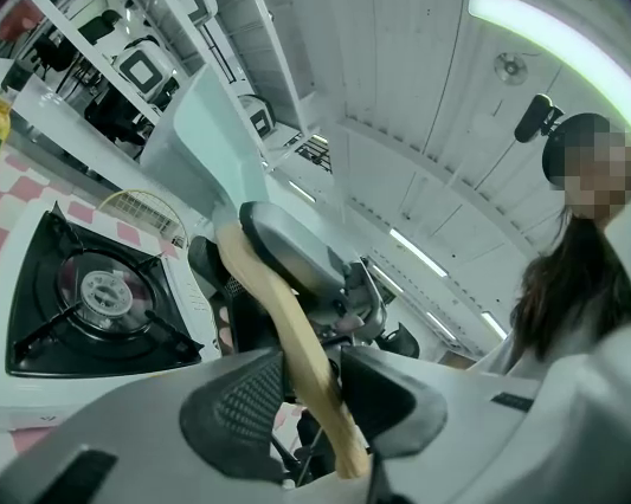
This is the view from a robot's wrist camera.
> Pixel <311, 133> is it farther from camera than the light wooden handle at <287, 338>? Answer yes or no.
yes
